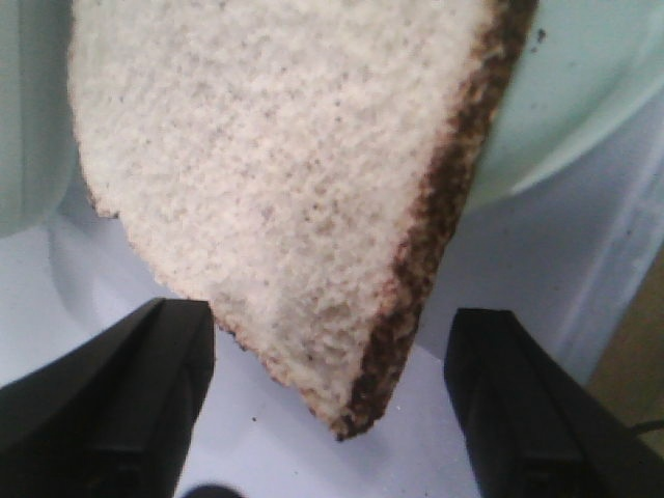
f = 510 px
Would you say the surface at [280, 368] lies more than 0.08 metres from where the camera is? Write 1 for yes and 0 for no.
1
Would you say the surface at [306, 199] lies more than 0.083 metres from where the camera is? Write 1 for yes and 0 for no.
1
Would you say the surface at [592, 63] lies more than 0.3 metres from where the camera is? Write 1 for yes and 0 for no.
0
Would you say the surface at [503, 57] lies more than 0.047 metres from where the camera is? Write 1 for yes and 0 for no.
1
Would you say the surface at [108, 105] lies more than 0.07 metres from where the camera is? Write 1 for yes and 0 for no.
1
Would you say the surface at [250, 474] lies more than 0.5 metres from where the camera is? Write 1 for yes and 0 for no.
0
